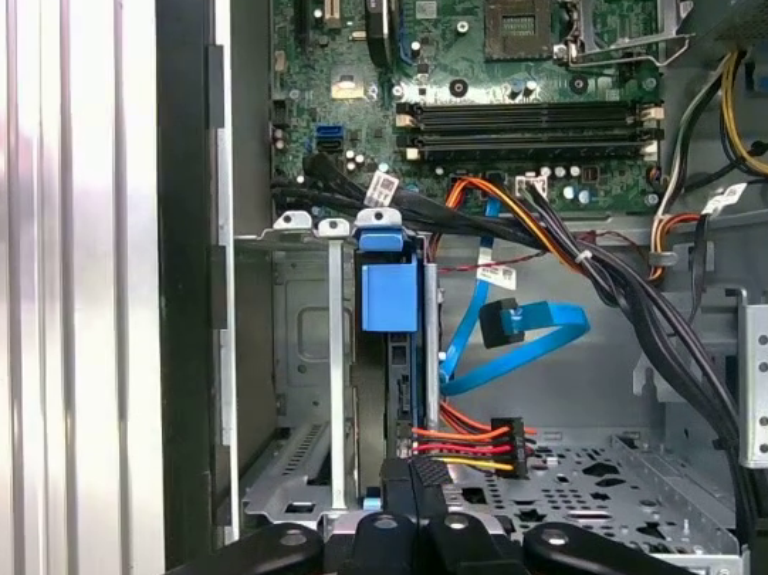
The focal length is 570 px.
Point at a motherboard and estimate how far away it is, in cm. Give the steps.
Position in the image: (423, 36)
Edge pixels: (273, 69), (657, 69)
Span in pixels = 657 − 273 = 384 px
Actual span ≈ 24.1 cm
Depth = focal length × actual span / span in pixels = 570 × 24.1 / 384 = 35.8 cm
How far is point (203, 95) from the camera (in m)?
0.21
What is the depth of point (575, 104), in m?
0.34
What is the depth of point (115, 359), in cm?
39.4
